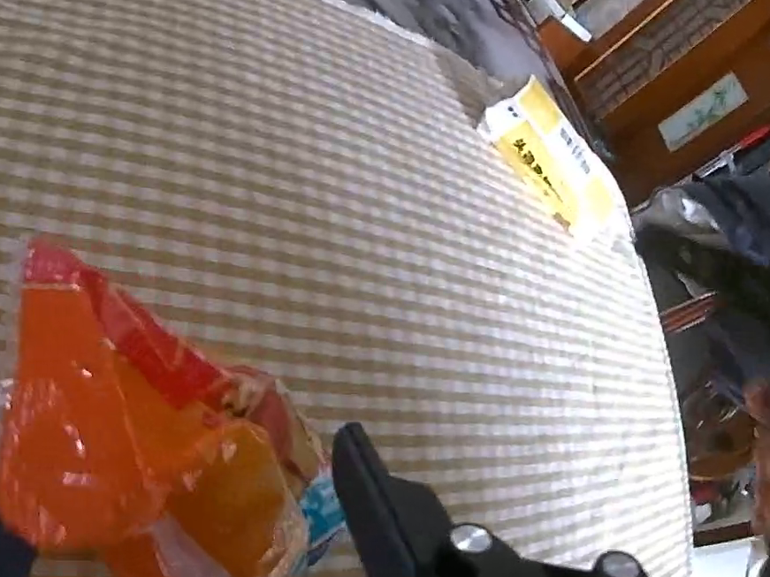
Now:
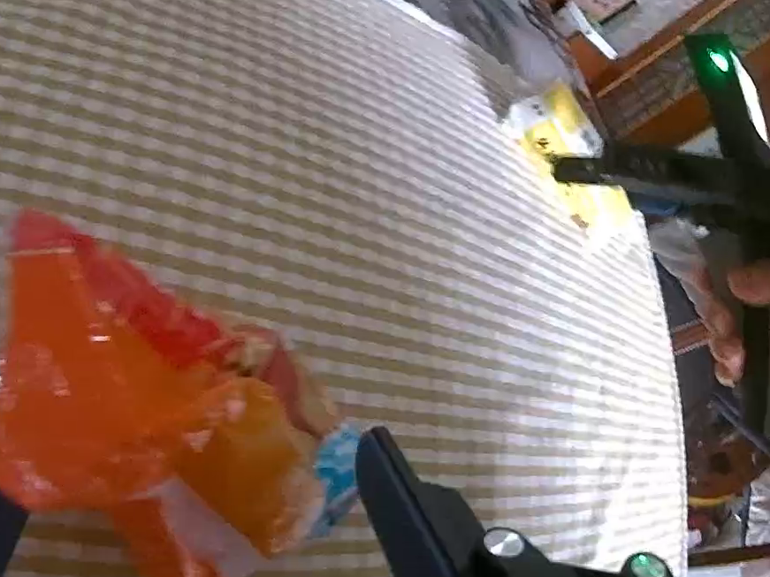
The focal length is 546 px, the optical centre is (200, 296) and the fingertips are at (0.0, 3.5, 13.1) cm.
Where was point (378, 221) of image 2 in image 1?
[355, 244]
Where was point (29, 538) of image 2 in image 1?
out of view
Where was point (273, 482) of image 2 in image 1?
[261, 524]
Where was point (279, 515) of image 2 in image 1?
[266, 555]
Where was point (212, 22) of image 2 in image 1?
[174, 53]
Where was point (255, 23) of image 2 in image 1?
[217, 49]
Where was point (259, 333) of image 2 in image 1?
[253, 375]
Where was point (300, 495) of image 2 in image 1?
[286, 535]
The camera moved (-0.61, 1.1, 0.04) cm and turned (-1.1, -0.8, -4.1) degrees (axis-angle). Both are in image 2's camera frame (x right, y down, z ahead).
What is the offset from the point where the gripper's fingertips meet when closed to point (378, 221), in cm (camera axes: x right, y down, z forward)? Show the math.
In image 1: (355, 244)
Lens distortion: too large to triangulate
Depth ≈ 22.8 cm
Right of the camera ≈ 7.8 cm
Down from the camera ≈ -3.3 cm
From the fingertips = (right, down, depth) - fingertips = (7.8, -3.3, 22.8) - (0.0, 3.5, 13.1) = (7.8, -6.8, 9.7) cm
Would closing now pinch that exact spot? no
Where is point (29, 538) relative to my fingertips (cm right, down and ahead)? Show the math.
In image 1: out of view, so can't triangulate
Depth ≈ 13.7 cm
Right of the camera ≈ -4.8 cm
Down from the camera ≈ 6.8 cm
From the fingertips = (right, down, depth) - fingertips = (-4.8, 6.8, 13.7) - (0.0, 3.5, 13.1) = (-4.8, 3.3, 0.6) cm
Would closing now pinch that exact spot? no
